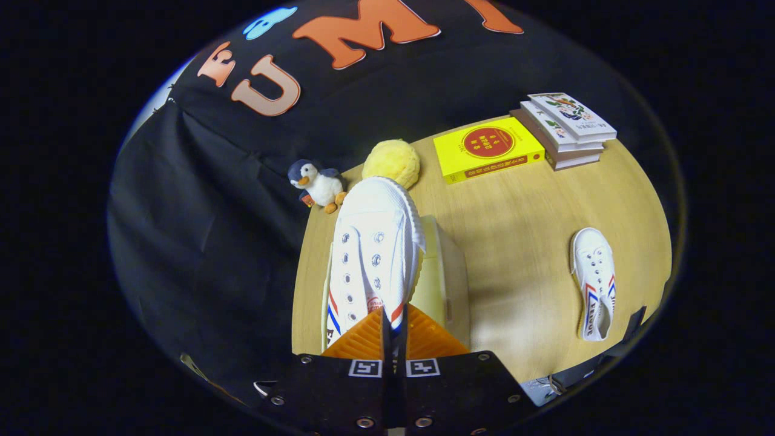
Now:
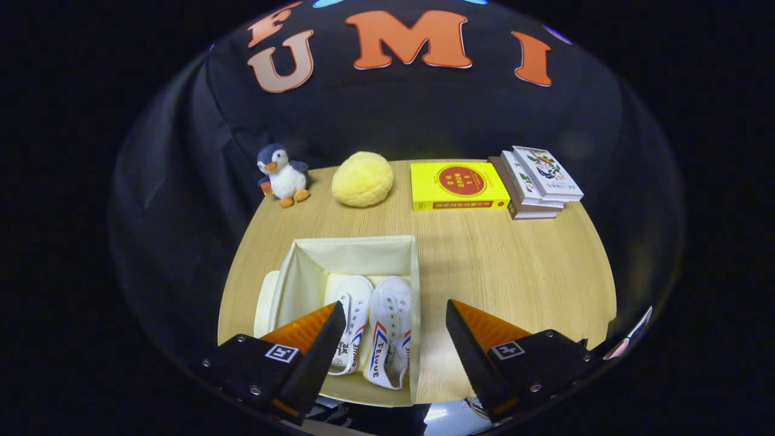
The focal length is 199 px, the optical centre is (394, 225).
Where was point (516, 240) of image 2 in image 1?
[563, 192]
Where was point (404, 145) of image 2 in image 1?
[423, 123]
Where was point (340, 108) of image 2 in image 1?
[345, 108]
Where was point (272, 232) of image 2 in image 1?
[325, 237]
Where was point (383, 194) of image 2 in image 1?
[413, 176]
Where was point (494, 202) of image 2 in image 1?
[528, 156]
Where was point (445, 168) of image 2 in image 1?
[468, 134]
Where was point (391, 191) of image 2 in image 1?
[421, 171]
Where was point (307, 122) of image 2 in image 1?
[323, 131]
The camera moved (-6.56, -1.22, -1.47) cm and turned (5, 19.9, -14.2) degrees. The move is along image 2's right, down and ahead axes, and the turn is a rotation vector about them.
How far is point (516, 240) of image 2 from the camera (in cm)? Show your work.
Same point in image 1: (563, 192)
Lens distortion: too large to triangulate
Depth ≈ 43.4 cm
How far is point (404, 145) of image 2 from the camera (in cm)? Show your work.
Same point in image 1: (423, 123)
Lens distortion: too large to triangulate
Depth ≈ 69.4 cm
